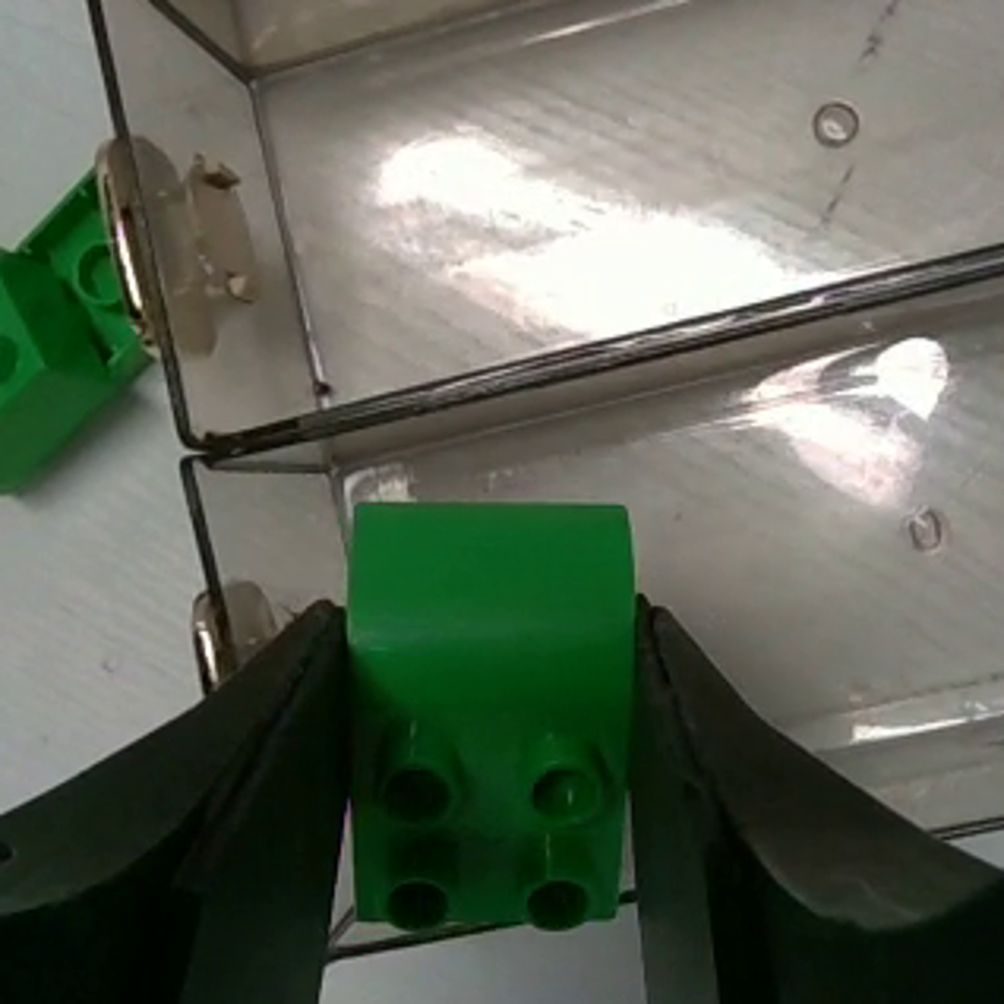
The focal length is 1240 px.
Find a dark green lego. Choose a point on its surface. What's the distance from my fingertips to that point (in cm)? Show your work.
Where the fingertips would meet: pixel (494, 636), depth ≈ 14.9 cm
Dark green lego: pixel (494, 614), depth ≈ 13.4 cm
Forward = object depth - fingertip depth = 13.4 - 14.9 = -1.5 cm
Right of the fingertips ≈ 0.1 cm
Down from the fingertips ≈ -0.4 cm
Distance = √(forward² + right² + down²) = √((-1.5)² + 0.1² + (-0.4)²) = 1.6 cm
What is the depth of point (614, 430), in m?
0.239
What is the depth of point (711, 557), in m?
0.237
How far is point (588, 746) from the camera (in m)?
0.138
